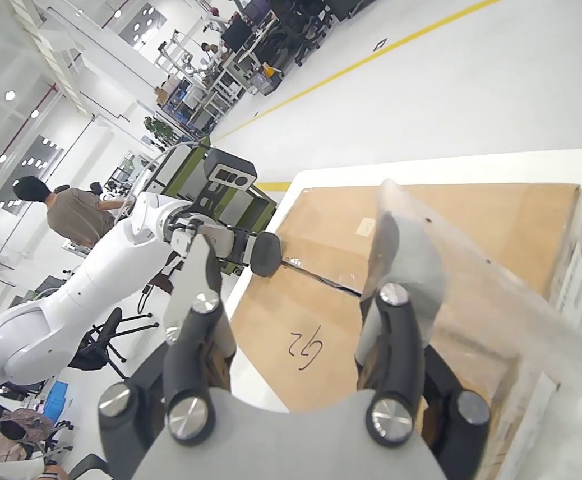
depth order the spot at [246, 47] vs the spot at [95, 141] - farther = spot at [95, 141]
distant one of the spot at [402, 42], the spot at [95, 31] = spot at [95, 31]
range the spot at [402, 42] to the spot at [95, 31] (centimeters) = 504
